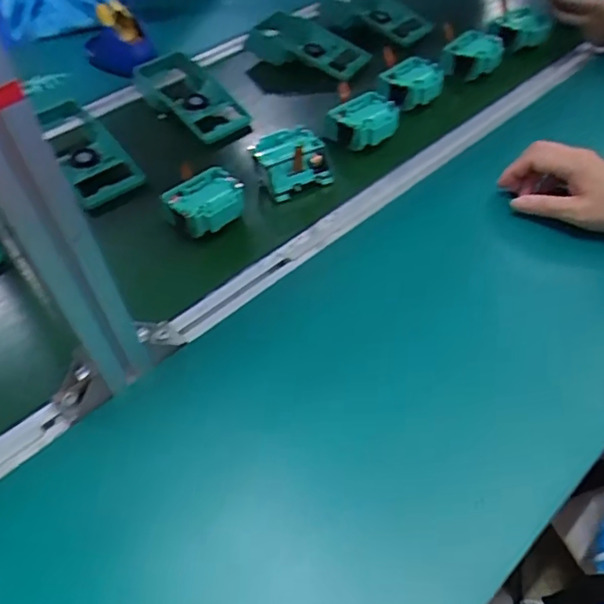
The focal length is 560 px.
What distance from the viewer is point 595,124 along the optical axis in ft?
2.167

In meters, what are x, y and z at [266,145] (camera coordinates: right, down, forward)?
(-0.041, -0.182, 0.651)

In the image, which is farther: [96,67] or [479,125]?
[96,67]

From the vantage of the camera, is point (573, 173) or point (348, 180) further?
point (348, 180)

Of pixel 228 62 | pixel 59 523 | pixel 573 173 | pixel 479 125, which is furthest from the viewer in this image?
pixel 228 62

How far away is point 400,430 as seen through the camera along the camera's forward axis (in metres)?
0.673

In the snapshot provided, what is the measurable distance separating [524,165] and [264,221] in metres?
0.278

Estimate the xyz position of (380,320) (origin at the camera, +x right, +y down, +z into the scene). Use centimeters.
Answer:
(8.7, 2.0, 62.0)

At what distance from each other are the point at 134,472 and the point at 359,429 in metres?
0.265

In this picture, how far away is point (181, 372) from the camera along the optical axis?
52.6cm

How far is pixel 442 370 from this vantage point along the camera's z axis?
2.135 ft

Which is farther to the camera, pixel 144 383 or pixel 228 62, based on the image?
pixel 228 62

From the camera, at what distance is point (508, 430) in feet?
2.236

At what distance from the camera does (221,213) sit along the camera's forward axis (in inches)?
23.11

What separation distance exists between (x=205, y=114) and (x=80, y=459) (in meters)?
0.488

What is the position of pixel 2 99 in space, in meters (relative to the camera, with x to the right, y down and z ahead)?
(-0.151, -0.102, 0.284)

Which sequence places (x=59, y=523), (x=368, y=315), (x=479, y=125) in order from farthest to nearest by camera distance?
(x=479, y=125) > (x=368, y=315) > (x=59, y=523)

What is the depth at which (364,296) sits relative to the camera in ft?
1.982

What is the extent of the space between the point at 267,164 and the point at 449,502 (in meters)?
0.463

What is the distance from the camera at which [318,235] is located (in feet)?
1.932

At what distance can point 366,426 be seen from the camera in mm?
663

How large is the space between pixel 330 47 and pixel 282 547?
68.8 cm

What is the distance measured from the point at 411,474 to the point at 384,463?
39mm
